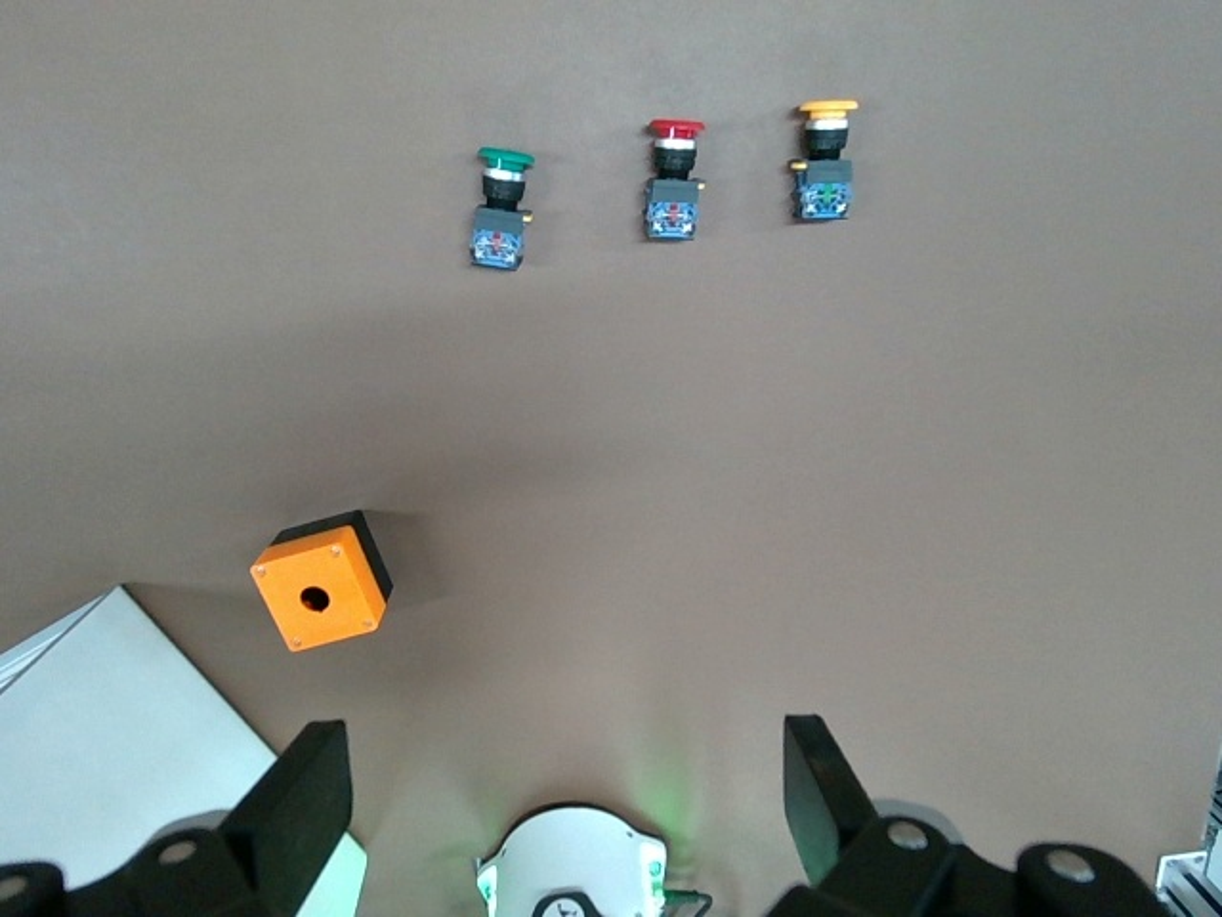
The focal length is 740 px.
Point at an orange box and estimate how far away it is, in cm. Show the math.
Pixel: (325, 583)
Endpoints: (300, 526), (345, 637)
Apparent size = √((345 − 300)² + (637 − 526)²) = 120 px
True size ≈ 9.6 cm
Depth = focal length × true size / apparent size = 740 × 9.6 / 120 = 59.2 cm
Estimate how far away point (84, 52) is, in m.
0.474
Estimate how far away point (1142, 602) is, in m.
0.680
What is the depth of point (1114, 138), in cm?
53.5
